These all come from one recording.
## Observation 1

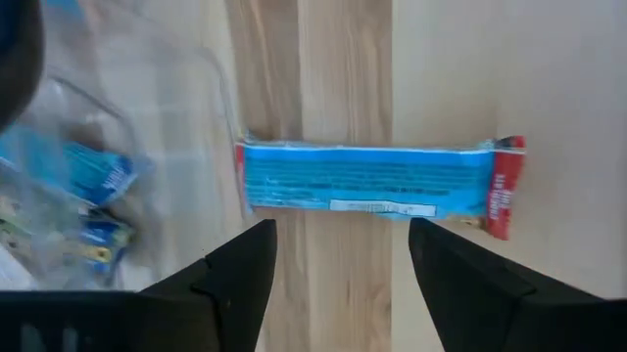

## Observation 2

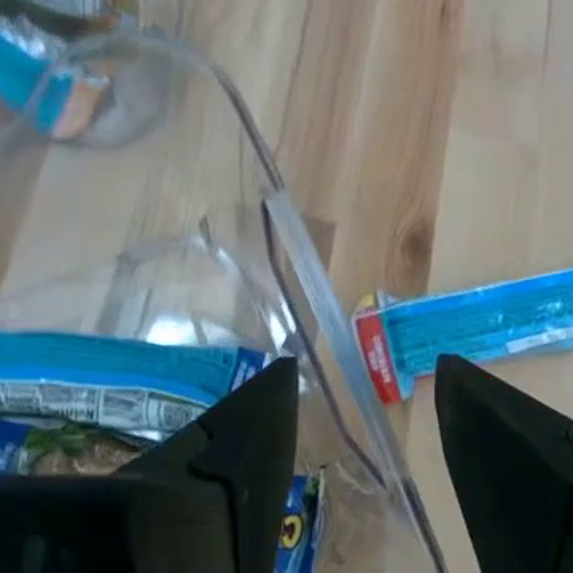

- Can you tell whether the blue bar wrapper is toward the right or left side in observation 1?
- Left
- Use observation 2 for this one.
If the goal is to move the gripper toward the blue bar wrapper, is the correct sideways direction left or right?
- Right
